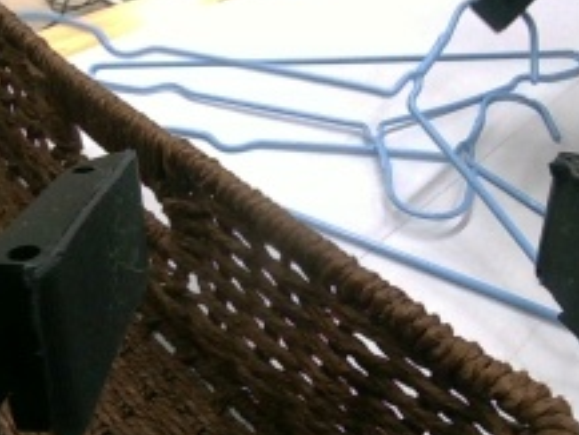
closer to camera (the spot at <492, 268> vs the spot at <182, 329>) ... the spot at <182, 329>
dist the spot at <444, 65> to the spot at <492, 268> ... 21.9 cm
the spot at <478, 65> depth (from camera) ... 46.7 cm
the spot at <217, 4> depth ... 53.7 cm
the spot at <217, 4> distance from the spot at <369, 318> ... 45.6 cm
